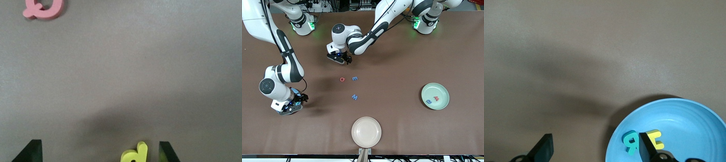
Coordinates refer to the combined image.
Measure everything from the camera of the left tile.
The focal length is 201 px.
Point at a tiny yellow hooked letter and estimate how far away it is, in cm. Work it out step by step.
Pixel: (140, 160)
Endpoints: (120, 157), (146, 161)
Size in pixels = √((146 − 120)² + (161 − 157)²) = 26 px
Actual size ≈ 2.5 cm
Distance = focal length × actual size ÷ size in pixels = 201 × 2.5 ÷ 26 = 19.3 cm
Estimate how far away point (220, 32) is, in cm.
19.4
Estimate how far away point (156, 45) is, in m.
0.19
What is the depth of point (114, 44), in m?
0.19
